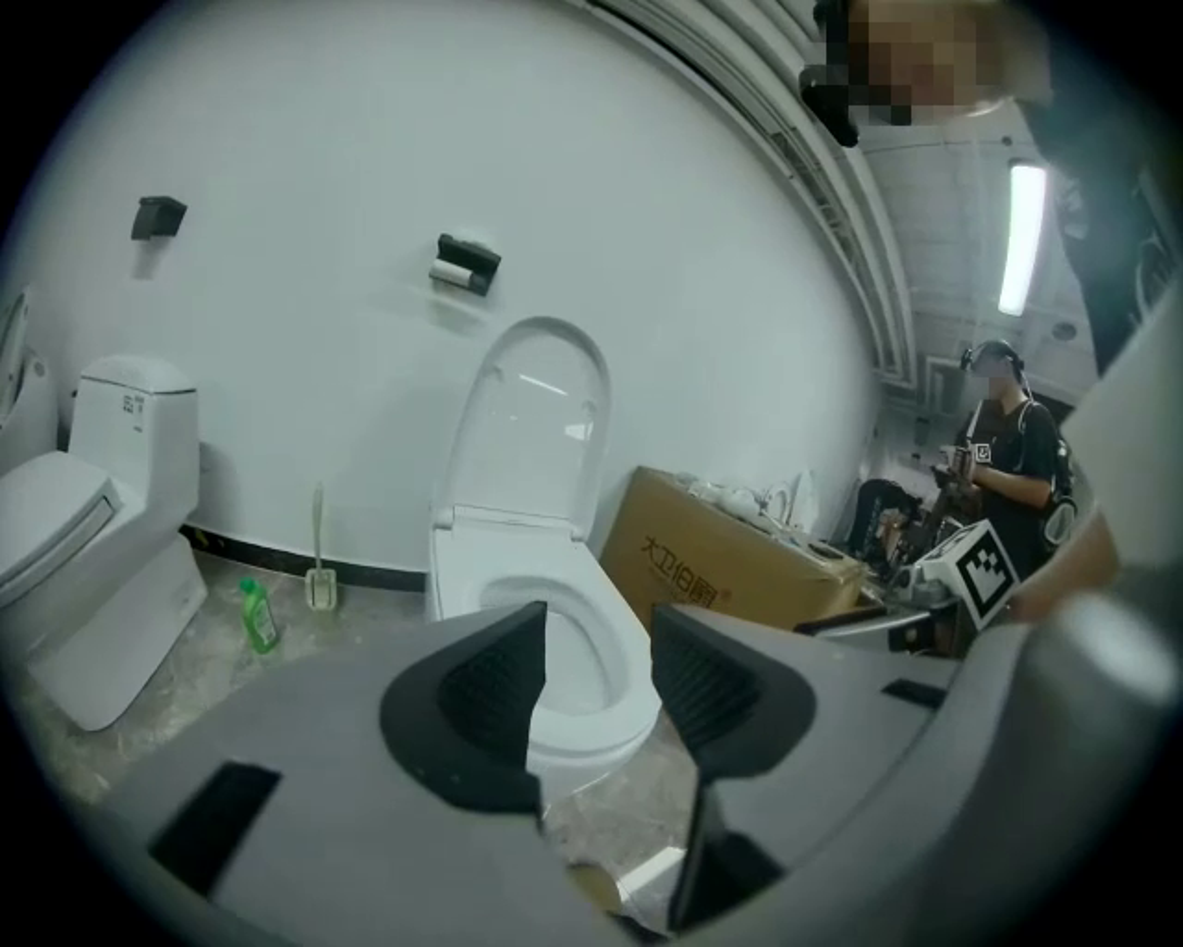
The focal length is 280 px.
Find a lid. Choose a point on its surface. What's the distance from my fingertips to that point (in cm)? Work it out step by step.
Where the fingertips would meet: pixel (614, 600), depth ≈ 11.0 cm
Lid: pixel (531, 435), depth ≈ 66.0 cm
Ahead = object depth - fingertip depth = 66.0 - 11.0 = 55.0 cm
Right of the fingertips ≈ -16.1 cm
Down from the fingertips ≈ -14.3 cm
Total distance = √(ahead² + right² + down²) = √(55.0² + (-16.1)² + (-14.3)²) = 59.1 cm
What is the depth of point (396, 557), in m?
0.80
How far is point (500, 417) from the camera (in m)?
0.61
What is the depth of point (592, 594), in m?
0.55
